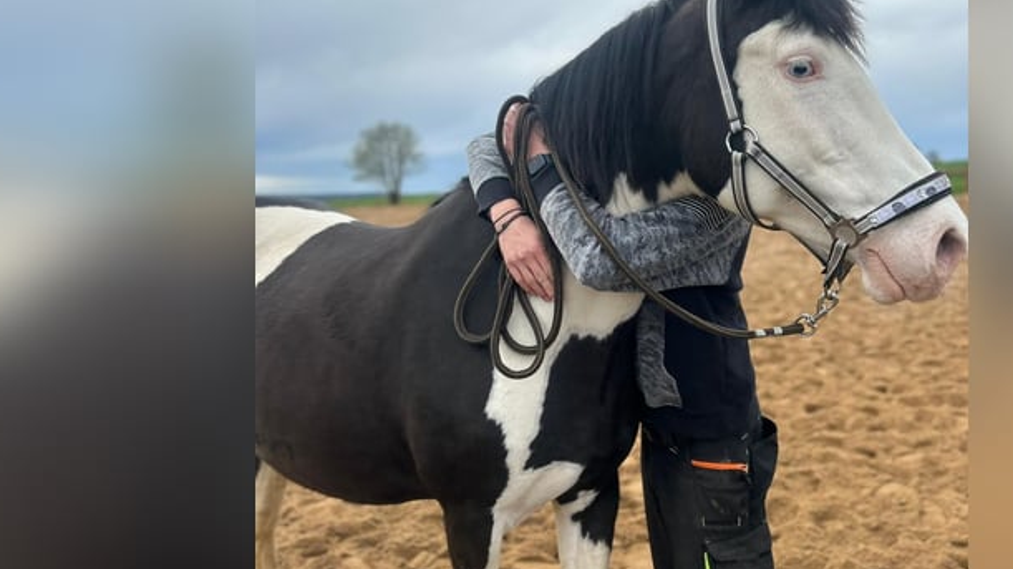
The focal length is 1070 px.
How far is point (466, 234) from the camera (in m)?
1.940
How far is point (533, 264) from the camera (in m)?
1.776
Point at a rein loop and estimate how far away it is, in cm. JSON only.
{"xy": [503, 276], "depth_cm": 184.2}
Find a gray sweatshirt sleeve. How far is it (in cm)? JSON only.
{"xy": [647, 243], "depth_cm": 171.4}
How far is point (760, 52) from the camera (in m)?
1.608
